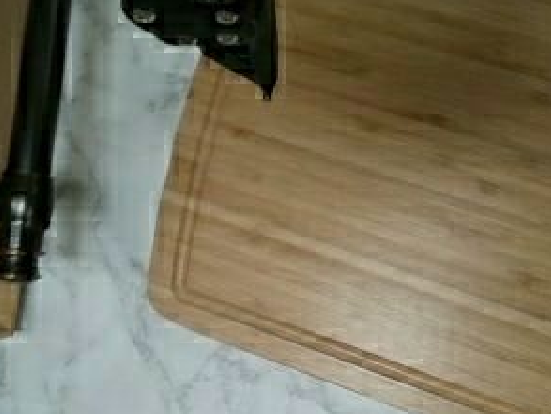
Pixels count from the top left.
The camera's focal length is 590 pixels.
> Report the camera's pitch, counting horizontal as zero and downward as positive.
79°
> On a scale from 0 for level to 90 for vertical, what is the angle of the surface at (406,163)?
0°
